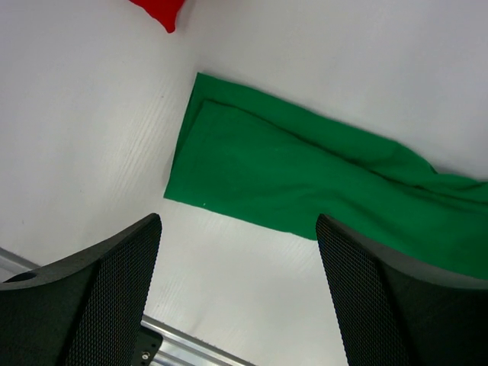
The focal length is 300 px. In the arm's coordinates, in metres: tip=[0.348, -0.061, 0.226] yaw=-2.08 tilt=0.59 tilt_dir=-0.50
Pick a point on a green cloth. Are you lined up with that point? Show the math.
Green cloth: pixel (260, 160)
Spot straight below the gripper: (241, 150)
Error right in the picture ≈ 0.022 m
Error up in the picture ≈ -0.012 m
Picture right, in the arm's axes = (cos(yaw), sin(yaw)) = (cos(-2.08), sin(-2.08)) = (-0.487, -0.873)
Picture up, in the arm's axes = (-sin(yaw), cos(yaw)) = (0.873, -0.487)
Move = error right × picture right + error up × picture up = 0.022 × (-0.487, -0.873) + (-0.012) × (0.873, -0.487) = (-0.021, -0.013) m
Goal = tip + move = (0.348, -0.061) + (-0.021, -0.013) = (0.327, -0.074) m
Length of the move = √((-0.021)² + (-0.013)²) = 0.025 m
Lined up (within 0.02 m)? 0.025 ≥ 0.02, so no
